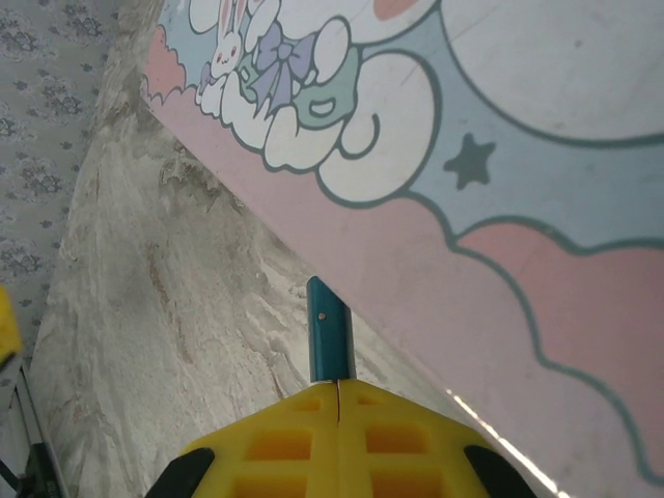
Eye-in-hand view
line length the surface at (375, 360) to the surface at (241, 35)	10.5 cm
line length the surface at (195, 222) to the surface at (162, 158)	9.7 cm
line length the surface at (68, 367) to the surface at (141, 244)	18.7 cm
